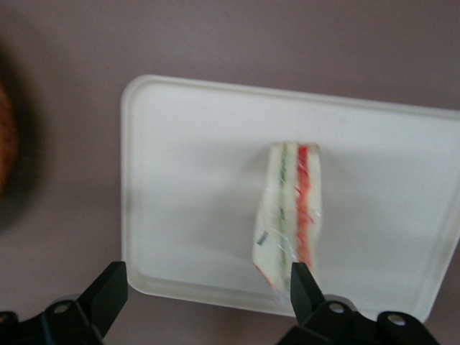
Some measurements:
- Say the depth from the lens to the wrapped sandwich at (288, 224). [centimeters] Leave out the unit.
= 25.4
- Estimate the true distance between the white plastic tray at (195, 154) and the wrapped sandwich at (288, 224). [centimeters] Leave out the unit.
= 12.8
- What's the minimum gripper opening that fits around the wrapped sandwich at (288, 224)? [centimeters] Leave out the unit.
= 5.8
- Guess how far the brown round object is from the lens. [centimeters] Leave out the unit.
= 27.6
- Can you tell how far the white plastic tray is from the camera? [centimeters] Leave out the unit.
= 31.1
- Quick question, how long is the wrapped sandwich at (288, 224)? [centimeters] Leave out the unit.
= 15.0
